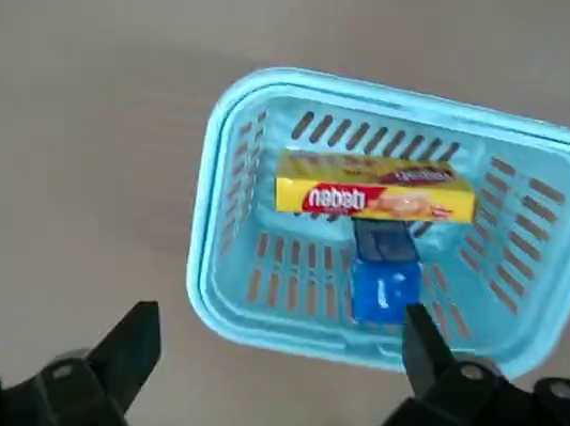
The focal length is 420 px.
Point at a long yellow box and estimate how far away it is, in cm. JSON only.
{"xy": [359, 186], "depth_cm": 40.7}
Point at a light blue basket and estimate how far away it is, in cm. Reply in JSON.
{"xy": [507, 275], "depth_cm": 41.1}
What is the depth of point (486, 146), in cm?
48.3
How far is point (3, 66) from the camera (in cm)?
46.3
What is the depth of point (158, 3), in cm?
44.4
